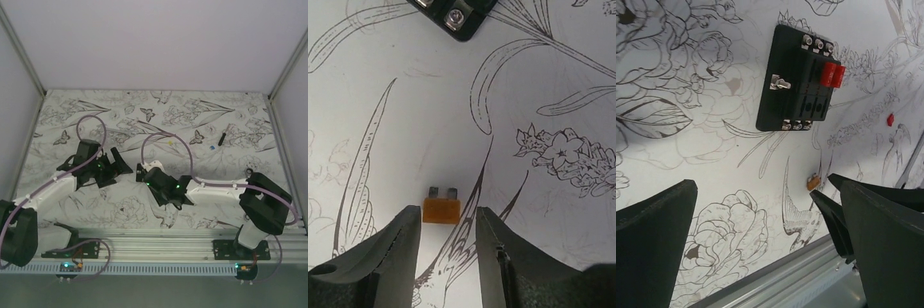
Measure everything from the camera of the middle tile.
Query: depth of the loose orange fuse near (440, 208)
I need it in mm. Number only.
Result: 149
